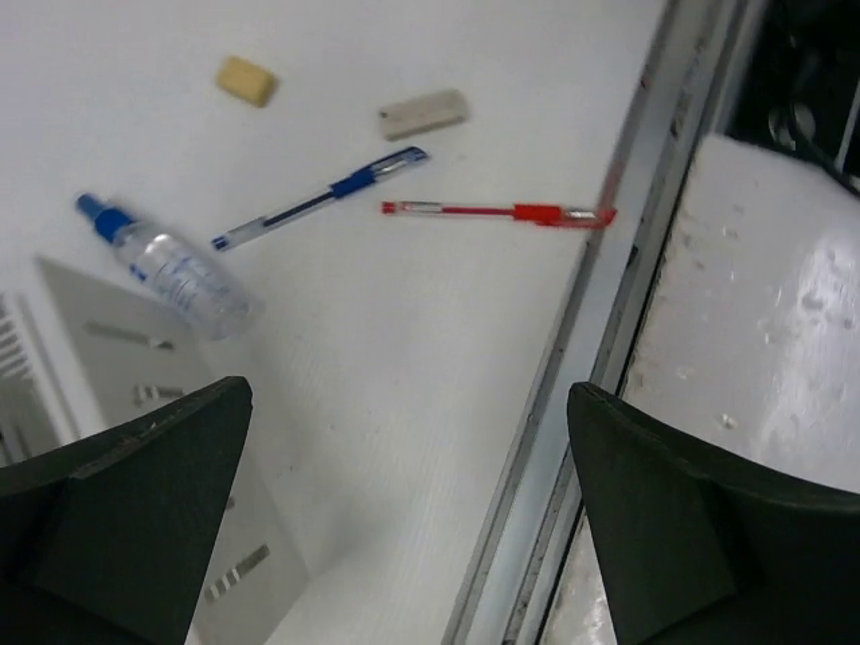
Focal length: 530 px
- What is the length of the beige eraser at its widest or tallest, whichever is longer?
- 36 mm.
- So how far away from us is the red pen in this picture?
- 337 mm.
- Tell me the width of the bottle in the real world.
- 37 mm.
- need width of the beige eraser
- 24 mm.
- How long would the bottle be if I held it up to a ruler?
- 132 mm.
- The bottle — depth?
- 311 mm.
